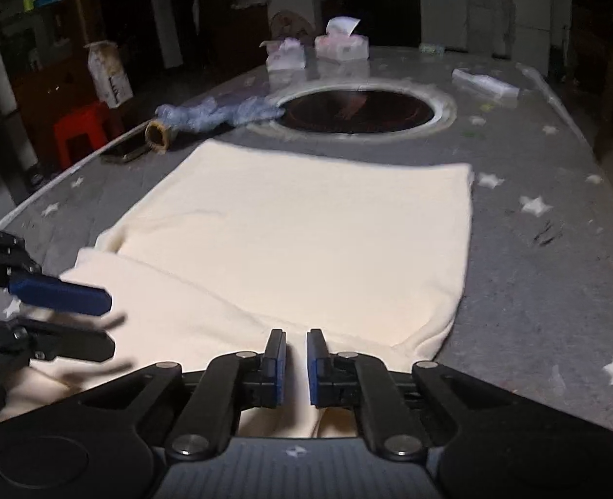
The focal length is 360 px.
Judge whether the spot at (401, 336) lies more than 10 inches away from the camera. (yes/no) No
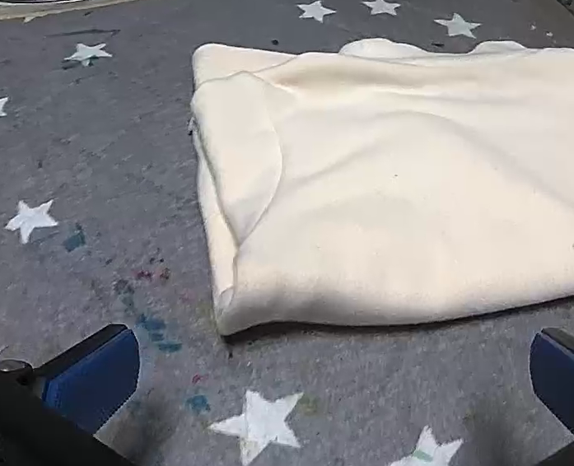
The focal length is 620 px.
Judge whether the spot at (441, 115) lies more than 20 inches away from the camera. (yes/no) No
